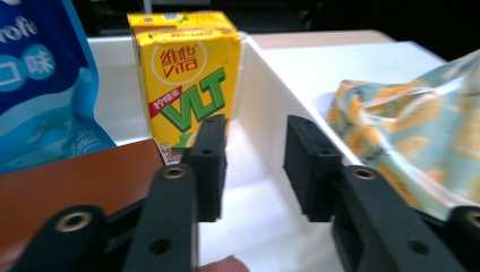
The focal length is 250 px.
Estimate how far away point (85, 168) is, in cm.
13.5
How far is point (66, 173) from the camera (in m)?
0.13
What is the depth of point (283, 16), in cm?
107.5
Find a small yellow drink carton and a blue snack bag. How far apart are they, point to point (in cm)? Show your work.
Small yellow drink carton: pixel (187, 44), depth ≈ 14.3 cm
Blue snack bag: pixel (50, 130), depth ≈ 13.9 cm
Gap in the image plane ≈ 9.2 cm
Depth gap = 14.3 - 13.9 = 0.4 cm
Distance = √(gap in the image plane² + depth gap²) = √(9.2² + 0.4²) = 9.2 cm
